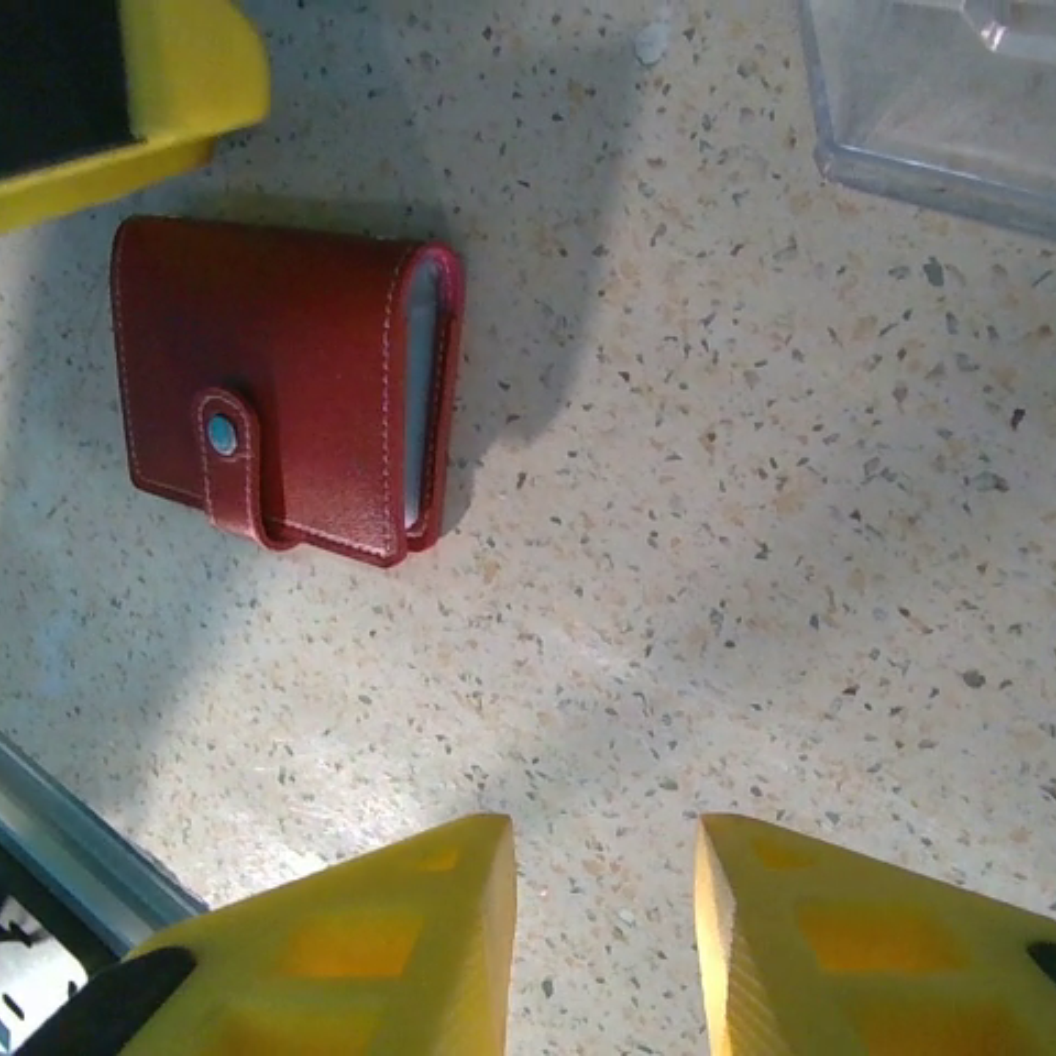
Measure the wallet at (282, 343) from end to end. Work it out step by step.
Actual span ~ 7.6 cm
Opposite edges: (263, 544), (293, 230)
Apparent span = sqrt((293 - 263)**2 + (544 - 230)**2) = 315 px
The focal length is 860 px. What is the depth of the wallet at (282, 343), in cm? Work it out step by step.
Distance = focal length * actual span / apparent span = 860 * 7.6 / 315 = 20.7 cm
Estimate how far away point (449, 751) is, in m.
0.23
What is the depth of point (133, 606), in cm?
28.2
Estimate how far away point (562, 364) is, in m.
0.19
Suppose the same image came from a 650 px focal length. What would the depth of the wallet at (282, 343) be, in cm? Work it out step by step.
Distance = focal length * actual span / apparent span = 650 * 7.6 / 315 = 15.7 cm
